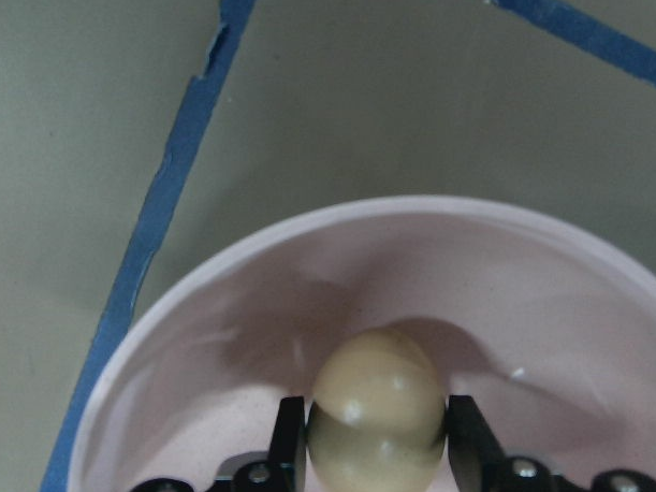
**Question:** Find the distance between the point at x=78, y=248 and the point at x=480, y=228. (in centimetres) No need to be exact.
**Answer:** approximately 13 centimetres

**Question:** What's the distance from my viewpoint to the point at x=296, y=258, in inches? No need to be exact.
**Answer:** approximately 6 inches

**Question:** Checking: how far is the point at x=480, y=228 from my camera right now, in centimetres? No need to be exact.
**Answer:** approximately 15 centimetres

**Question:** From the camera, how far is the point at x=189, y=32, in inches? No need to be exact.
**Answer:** approximately 6 inches

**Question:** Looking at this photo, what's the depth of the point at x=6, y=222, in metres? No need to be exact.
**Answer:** approximately 0.17 metres

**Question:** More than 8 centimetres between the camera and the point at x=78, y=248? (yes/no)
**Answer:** yes

